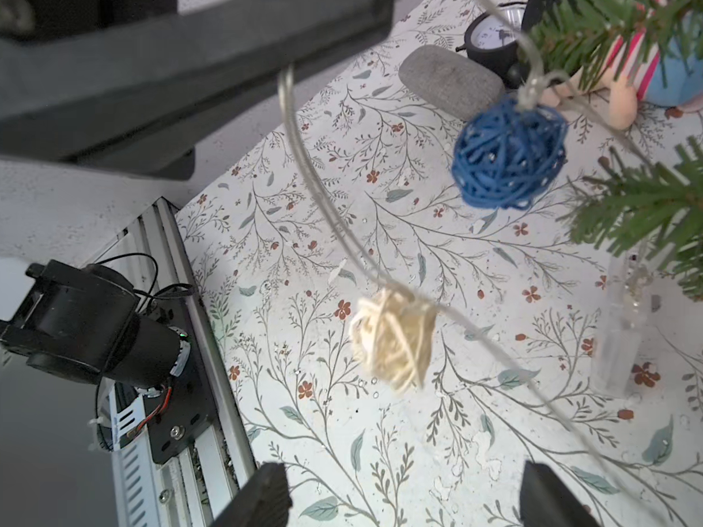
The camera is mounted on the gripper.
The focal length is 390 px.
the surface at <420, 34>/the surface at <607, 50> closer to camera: the surface at <607, 50>
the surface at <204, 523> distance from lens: 34.9 centimetres
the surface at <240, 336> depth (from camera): 44.1 centimetres
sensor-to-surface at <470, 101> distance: 41.3 centimetres
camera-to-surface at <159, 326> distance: 43.1 centimetres
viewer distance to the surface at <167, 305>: 51.0 centimetres
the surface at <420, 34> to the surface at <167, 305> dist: 50.0 centimetres
